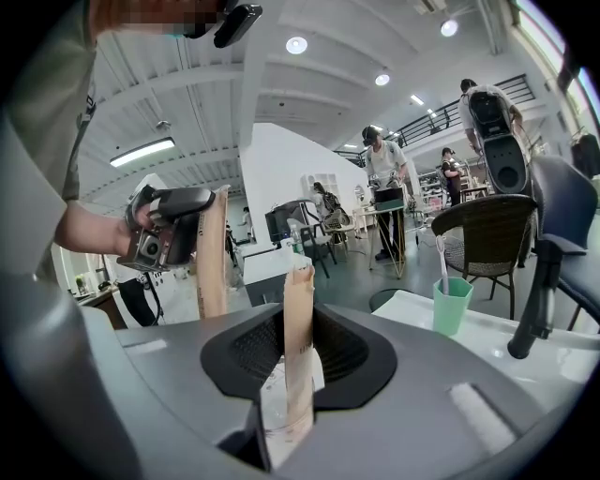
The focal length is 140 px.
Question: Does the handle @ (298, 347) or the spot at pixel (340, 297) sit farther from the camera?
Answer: The spot at pixel (340, 297) is the more distant one.

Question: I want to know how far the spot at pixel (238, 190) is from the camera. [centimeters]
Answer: Somewhere near 419.3 centimeters.

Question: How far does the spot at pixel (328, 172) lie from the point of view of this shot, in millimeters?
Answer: 3508 millimeters or so.

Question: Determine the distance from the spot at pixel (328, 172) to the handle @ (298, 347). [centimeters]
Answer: My estimate is 390.5 centimeters.

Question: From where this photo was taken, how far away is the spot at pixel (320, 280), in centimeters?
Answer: 159.2 centimeters or so.

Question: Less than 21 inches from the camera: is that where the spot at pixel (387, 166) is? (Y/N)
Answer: N

